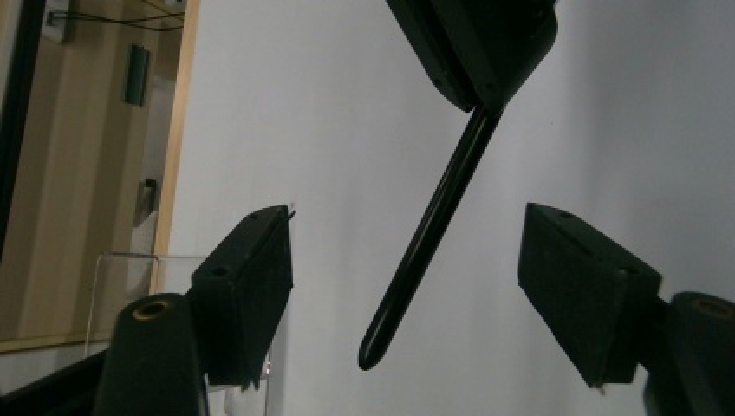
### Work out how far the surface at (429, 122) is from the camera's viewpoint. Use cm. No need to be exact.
The surface at (429, 122) sits about 21 cm away.

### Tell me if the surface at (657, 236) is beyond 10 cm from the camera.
Yes

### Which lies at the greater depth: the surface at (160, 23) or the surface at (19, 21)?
The surface at (160, 23) is deeper.

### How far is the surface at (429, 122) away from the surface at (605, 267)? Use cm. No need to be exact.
I'd say 16 cm.

